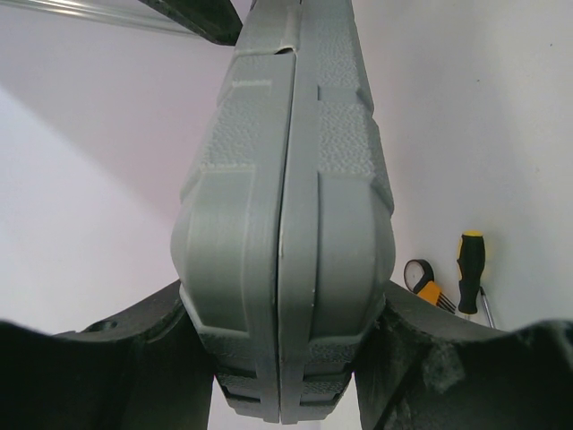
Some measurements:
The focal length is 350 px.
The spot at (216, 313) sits 2.7 in from the camera.
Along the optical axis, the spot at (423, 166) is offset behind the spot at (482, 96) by 3.2 in.
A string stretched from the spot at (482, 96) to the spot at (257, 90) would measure 13.5 in.
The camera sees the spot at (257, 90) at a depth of 3.4 in.
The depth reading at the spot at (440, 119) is 15.8 in.
